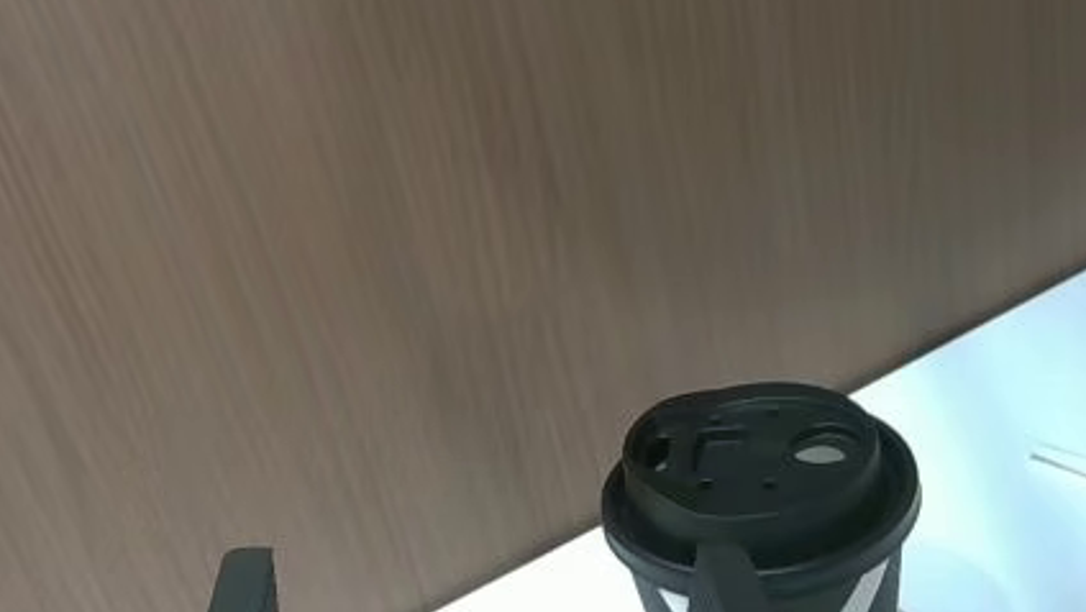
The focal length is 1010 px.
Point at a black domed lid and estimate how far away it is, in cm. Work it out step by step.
Position in the image: (777, 469)
Endpoints: (605, 489), (917, 483)
Size in the image = √((917 − 605)² + (489 − 483)²) = 312 px
True size ≈ 8.5 cm
Distance from the camera = focal length × true size ÷ size in the image = 1010 × 8.5 ÷ 312 = 27.5 cm
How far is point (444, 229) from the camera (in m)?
0.39
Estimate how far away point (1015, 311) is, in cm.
53.1
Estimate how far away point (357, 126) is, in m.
0.36
